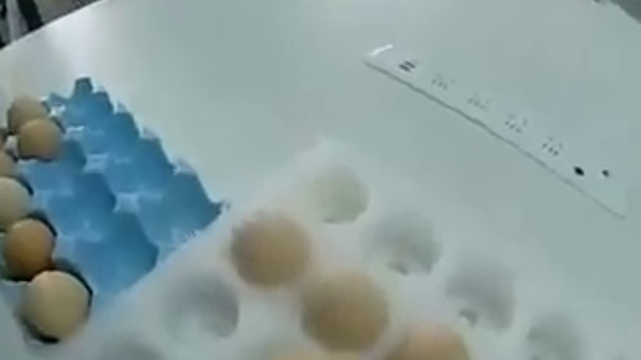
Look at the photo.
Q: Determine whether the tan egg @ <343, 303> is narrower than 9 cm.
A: Yes
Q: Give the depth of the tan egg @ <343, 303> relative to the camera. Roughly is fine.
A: 19 cm
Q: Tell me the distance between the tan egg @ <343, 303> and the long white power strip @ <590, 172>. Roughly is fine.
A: 27 cm
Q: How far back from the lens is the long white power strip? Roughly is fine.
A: 31 cm
